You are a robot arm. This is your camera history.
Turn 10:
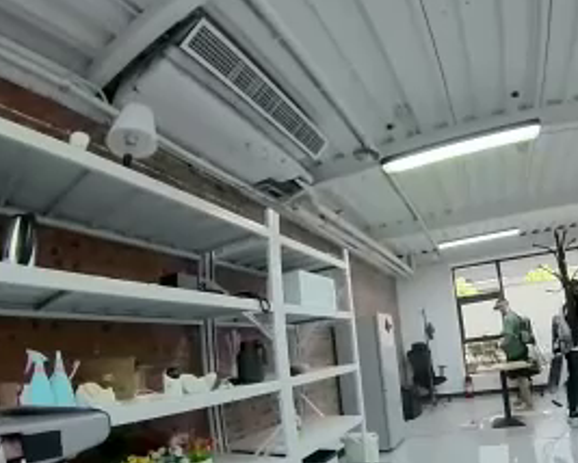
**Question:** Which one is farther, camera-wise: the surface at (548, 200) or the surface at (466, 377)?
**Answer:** The surface at (466, 377) is farther.

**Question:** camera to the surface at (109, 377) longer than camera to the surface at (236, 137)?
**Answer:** No

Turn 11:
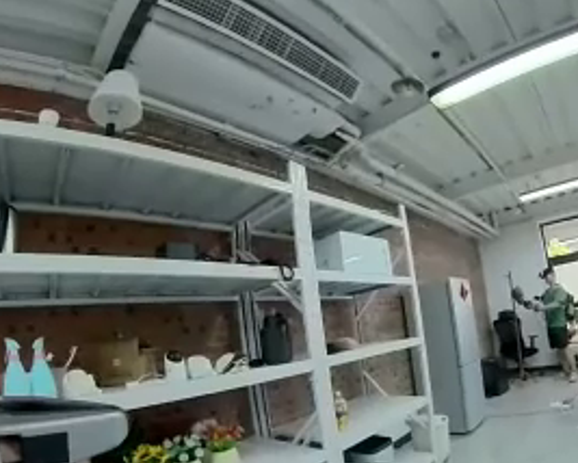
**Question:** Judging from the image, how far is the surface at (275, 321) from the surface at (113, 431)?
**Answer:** I get 1.17 m.

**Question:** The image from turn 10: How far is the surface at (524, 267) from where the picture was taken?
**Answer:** About 4.26 m.

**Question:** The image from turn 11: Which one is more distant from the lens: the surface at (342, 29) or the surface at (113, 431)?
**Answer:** It would be the surface at (342, 29).

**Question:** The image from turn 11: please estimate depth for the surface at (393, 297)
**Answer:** I'd say 2.94 m.

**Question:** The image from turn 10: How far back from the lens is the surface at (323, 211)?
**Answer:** I'd estimate 3.10 m.

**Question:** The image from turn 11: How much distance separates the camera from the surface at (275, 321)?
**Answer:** Its depth is about 1.33 m.

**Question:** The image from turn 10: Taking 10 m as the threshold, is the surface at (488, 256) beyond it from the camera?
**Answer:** No

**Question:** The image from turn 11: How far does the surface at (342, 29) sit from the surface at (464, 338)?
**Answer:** Roughly 2.57 m in a straight line.

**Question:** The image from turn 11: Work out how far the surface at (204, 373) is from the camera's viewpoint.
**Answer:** About 1.10 m.

